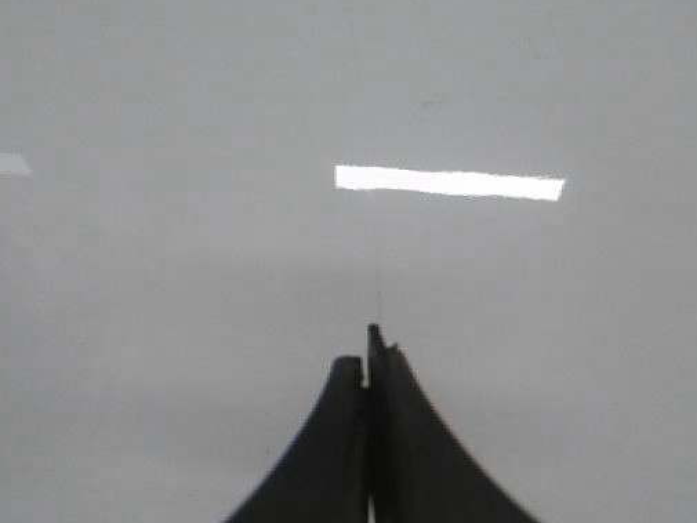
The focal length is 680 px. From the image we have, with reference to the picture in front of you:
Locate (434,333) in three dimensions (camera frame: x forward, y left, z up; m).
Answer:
(0.317, -0.040, -0.033)

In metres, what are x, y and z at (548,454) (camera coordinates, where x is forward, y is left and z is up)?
(0.321, -0.093, -0.089)

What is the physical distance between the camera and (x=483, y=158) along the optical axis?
1.015ft

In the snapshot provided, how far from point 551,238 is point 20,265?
251 mm

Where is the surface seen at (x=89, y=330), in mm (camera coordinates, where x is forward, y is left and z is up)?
(331, 124, -33)

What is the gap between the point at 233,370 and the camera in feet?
1.073

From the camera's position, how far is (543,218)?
0.309 metres

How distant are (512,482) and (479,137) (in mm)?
159

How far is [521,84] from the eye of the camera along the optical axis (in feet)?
1.011

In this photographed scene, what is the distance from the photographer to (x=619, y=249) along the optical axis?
307 millimetres

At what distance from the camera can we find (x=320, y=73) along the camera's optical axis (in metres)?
0.314

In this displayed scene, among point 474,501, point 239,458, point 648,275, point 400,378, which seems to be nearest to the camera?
point 474,501

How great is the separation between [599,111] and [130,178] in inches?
8.68

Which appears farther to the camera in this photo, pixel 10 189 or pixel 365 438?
pixel 10 189

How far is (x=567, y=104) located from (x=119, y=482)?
0.910 feet

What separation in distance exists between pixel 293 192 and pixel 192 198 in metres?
0.048

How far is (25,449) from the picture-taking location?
340 millimetres

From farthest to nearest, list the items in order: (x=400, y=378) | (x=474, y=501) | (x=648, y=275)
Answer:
(x=648, y=275) → (x=400, y=378) → (x=474, y=501)

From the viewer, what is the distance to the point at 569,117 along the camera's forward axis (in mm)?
307

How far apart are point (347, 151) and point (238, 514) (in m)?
0.255

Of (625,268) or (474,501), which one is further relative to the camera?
(625,268)

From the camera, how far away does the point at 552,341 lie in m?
0.312
